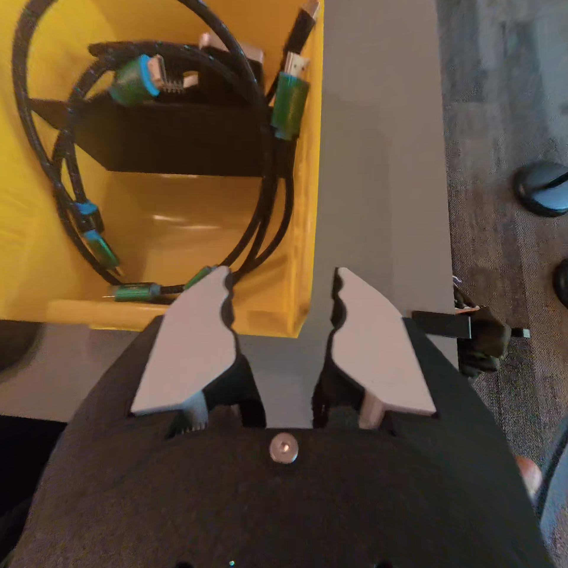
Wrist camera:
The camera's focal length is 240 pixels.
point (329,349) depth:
8 centimeters
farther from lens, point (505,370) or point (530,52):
Point (530,52)
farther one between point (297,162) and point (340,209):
Point (340,209)
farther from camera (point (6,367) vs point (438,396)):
Point (6,367)
